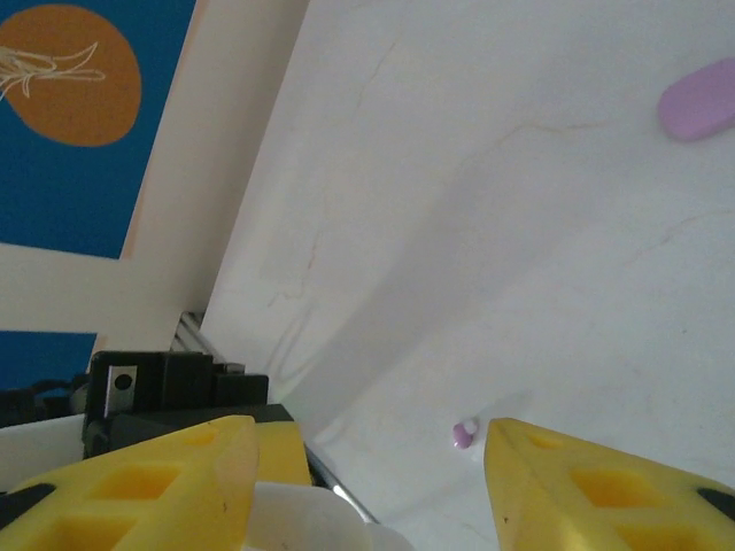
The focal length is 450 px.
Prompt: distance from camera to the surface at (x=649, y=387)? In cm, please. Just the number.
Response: 31.6

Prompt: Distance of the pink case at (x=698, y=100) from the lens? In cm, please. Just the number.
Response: 29.8

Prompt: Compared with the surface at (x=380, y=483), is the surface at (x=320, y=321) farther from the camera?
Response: yes

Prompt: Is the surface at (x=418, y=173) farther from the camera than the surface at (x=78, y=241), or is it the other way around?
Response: surface at (x=78, y=241)

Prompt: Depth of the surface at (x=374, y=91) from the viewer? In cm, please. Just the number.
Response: 53.7

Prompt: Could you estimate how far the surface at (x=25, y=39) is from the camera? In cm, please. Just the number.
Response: 50.8

